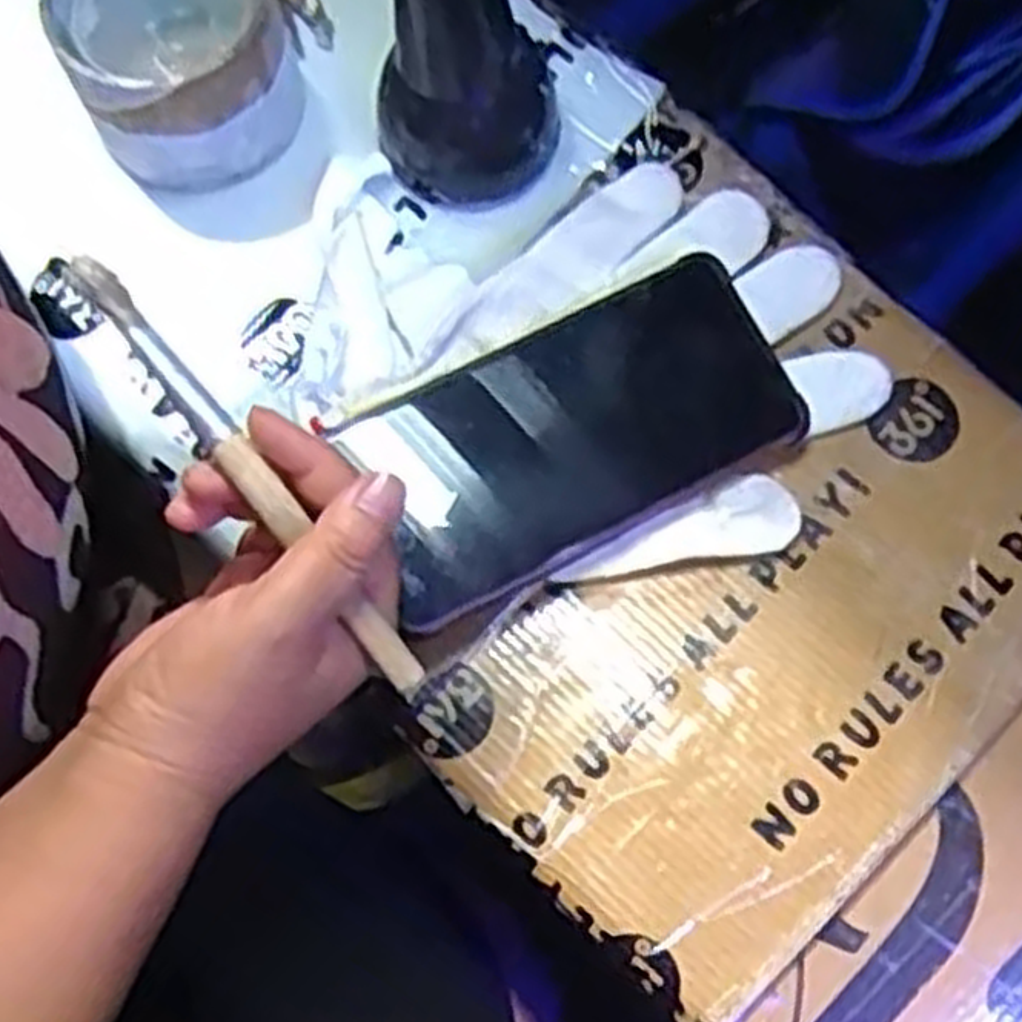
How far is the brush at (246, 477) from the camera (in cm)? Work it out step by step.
Edge pixels: (75, 257), (420, 686)
Physical size across the line of sight ≈ 16.4 cm
Size in pixels = √((420 − 75)² + (686 − 257)²) = 551 px
Focal length ≈ 1210 px
Distance = focal length × physical size / size in pixels = 1210 × 16.4 / 551 = 36.0 cm
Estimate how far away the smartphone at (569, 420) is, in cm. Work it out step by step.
Edge pixels: (398, 617), (810, 411)
Physical size across the line of sight ≈ 16.1 cm
Size in pixels = √((810 − 398)² + (617 − 411)²) = 461 px
Distance = focal length × physical size / size in pixels = 1210 × 16.1 / 461 = 42.3 cm
